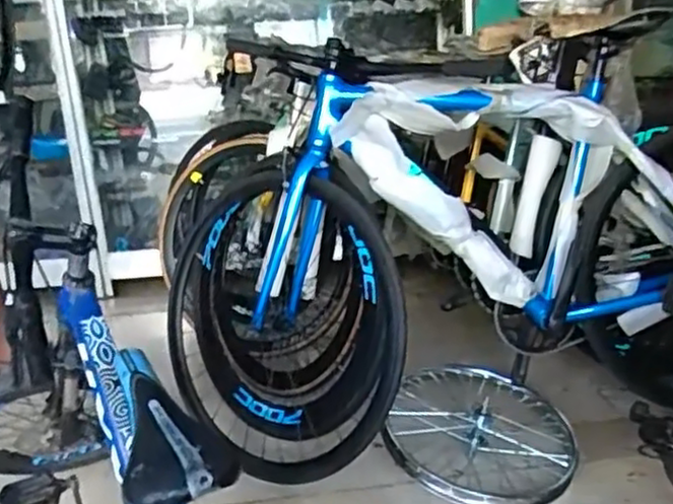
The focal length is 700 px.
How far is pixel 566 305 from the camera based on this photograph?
143.6 centimetres

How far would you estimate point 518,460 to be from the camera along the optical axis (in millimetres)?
1427

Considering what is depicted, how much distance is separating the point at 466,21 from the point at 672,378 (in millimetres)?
1655

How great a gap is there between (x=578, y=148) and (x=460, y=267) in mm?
634

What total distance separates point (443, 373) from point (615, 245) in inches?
22.20

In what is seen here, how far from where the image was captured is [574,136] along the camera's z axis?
4.636ft

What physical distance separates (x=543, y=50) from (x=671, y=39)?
927mm

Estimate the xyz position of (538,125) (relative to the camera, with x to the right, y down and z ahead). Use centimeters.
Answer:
(47.0, -29.5, 160.2)

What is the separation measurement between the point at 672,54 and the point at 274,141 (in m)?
1.458

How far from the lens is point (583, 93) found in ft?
4.557

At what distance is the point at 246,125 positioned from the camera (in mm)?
2316

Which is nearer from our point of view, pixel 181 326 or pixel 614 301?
pixel 614 301

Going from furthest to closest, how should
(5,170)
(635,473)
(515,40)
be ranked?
(515,40), (635,473), (5,170)

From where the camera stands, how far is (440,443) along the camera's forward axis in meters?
1.446

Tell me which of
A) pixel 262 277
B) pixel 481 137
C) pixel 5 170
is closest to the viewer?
pixel 5 170

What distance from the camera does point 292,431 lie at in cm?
158.7

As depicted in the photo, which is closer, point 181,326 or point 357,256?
point 357,256

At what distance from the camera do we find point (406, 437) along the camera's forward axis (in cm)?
145.4

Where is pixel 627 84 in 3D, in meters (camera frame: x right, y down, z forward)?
(0.615, -0.354, 1.448)

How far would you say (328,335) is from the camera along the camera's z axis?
191.9 cm

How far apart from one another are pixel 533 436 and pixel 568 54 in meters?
0.836

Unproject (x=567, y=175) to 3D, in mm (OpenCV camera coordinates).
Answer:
(488, -160, 1447)

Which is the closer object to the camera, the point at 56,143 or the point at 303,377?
the point at 303,377
